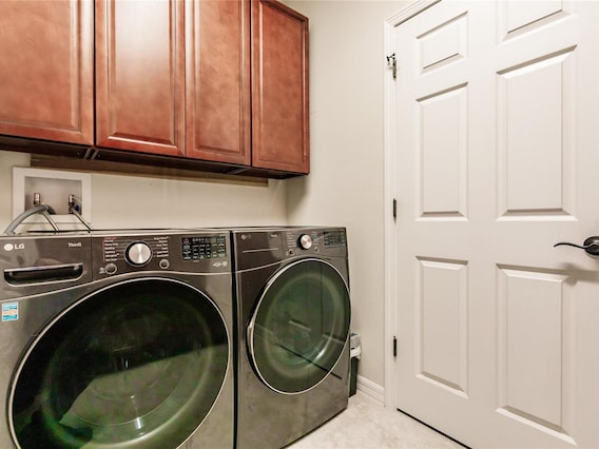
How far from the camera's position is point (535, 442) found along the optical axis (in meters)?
1.17

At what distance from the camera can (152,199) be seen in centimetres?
170

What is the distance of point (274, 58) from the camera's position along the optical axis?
1.75m

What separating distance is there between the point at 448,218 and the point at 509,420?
839mm

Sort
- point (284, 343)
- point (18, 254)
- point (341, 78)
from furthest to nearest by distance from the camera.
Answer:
point (341, 78) → point (284, 343) → point (18, 254)

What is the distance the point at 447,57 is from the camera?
139 centimetres

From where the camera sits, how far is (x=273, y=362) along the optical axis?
1276 millimetres

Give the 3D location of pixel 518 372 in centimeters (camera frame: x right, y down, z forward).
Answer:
(85, 58, 121)

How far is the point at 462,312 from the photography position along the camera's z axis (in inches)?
53.5

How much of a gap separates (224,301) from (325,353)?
637 millimetres

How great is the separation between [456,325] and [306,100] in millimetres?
1497

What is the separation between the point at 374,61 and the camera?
1.67m

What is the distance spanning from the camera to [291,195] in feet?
7.29

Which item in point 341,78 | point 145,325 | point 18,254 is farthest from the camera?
point 341,78

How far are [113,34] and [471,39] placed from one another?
59.0 inches

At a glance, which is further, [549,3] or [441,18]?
[441,18]

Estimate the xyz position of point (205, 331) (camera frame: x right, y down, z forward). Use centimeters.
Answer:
(-34, 39, 111)

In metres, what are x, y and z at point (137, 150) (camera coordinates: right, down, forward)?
(-0.70, -0.32, 1.32)

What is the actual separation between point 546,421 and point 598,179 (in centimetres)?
89

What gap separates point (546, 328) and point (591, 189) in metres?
0.52

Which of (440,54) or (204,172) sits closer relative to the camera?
(440,54)

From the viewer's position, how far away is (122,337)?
981 millimetres
